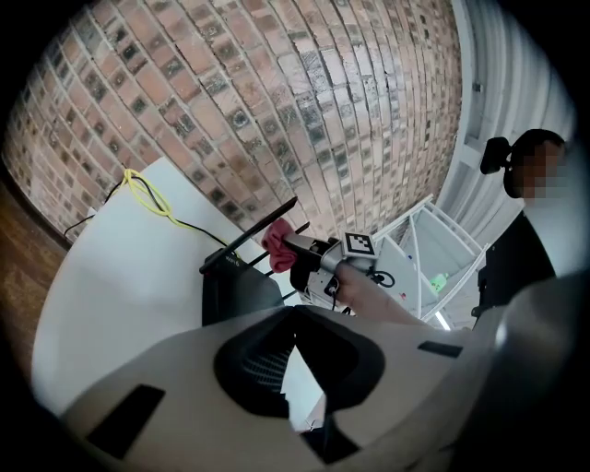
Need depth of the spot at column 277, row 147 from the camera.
37.6 cm
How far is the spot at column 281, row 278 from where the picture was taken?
65.9 cm
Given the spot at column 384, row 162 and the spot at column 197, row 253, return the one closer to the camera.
The spot at column 197, row 253
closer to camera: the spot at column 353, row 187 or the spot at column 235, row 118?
The spot at column 235, row 118
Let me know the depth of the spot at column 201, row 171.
33.9 cm
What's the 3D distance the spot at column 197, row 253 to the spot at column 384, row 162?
79.0 cm
